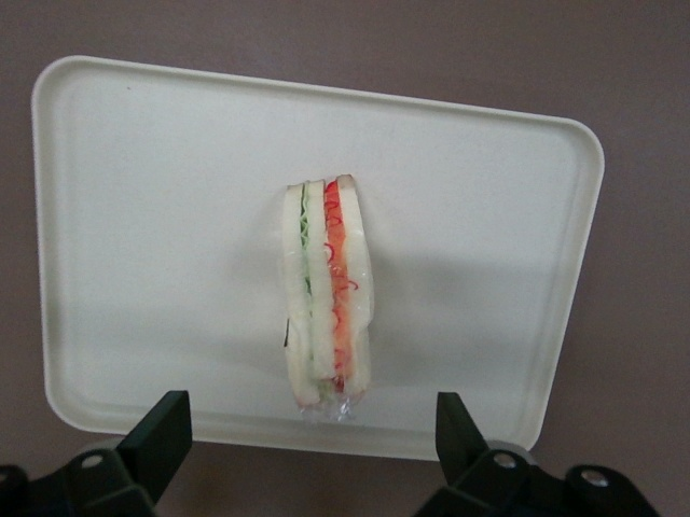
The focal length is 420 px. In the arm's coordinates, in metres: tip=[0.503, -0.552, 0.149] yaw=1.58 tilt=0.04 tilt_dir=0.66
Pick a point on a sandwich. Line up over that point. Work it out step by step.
Sandwich: pixel (326, 289)
Spot straight below the gripper: (322, 330)
Error right in the picture ≈ 0.002 m
Error up in the picture ≈ 0.024 m
Picture right, in the arm's axes = (cos(yaw), sin(yaw)) = (cos(1.58), sin(1.58)) = (-0.009, 1.000)
Picture up, in the arm's axes = (-sin(yaw), cos(yaw)) = (-1.000, -0.009)
Move = error right × picture right + error up × picture up = 0.002 × (-0.009, 1.000) + 0.024 × (-1.000, -0.009) = (-0.024, 0.002) m
New position = tip + move = (0.503, -0.552) + (-0.024, 0.002) = (0.479, -0.550) m
Distance to move = √((-0.024)² + 0.002²) = 0.024 m
Already lined up (within 0.02 m)? 0.024 ≥ 0.02, so no
